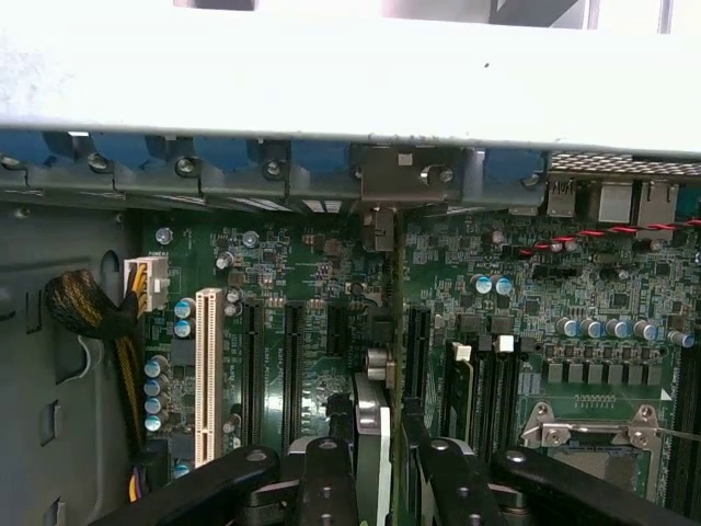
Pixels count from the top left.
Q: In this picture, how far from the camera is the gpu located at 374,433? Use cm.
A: 13.6 centimetres
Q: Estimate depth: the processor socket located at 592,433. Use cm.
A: 22.3 centimetres
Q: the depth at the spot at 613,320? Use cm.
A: 21.9 centimetres
